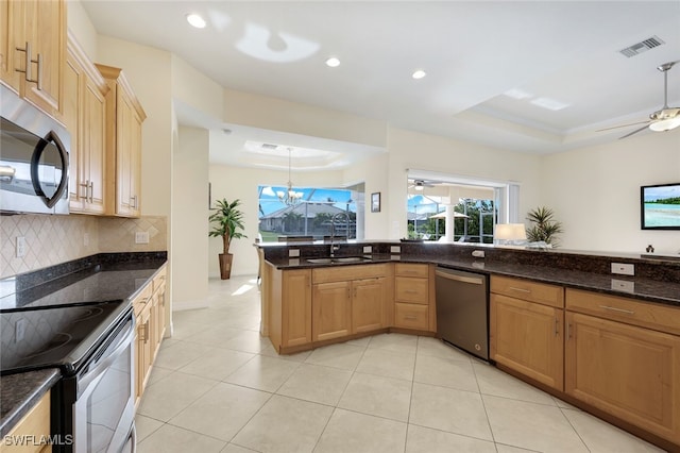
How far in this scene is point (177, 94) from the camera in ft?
9.92

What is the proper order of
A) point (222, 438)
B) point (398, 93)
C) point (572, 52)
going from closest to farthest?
point (222, 438), point (572, 52), point (398, 93)

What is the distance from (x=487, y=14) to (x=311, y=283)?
2.84 m

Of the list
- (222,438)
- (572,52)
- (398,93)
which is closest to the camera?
(222,438)

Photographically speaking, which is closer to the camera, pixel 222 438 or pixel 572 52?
pixel 222 438

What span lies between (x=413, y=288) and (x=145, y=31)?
12.5 ft

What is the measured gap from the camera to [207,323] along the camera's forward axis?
355 centimetres

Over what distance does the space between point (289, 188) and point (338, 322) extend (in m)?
4.52

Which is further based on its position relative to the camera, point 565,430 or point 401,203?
point 401,203

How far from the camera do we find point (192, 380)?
228 centimetres

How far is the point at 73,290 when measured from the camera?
168 cm

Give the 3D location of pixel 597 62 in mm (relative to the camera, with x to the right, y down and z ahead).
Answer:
(3034, -1933, 3238)

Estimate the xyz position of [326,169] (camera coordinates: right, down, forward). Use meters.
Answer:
(-0.35, -1.52, 7.34)

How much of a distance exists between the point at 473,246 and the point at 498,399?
5.42 feet

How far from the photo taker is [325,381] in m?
2.28

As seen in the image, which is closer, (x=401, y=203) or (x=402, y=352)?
(x=402, y=352)

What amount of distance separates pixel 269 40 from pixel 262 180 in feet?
15.9

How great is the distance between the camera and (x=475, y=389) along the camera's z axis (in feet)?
7.10

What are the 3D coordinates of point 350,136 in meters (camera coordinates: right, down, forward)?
(0.16, -1.46, 4.46)

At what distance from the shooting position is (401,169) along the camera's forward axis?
5004 millimetres

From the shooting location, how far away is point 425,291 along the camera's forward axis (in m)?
3.19

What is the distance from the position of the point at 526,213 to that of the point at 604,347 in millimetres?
5413

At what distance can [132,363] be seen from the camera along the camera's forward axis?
1501 mm
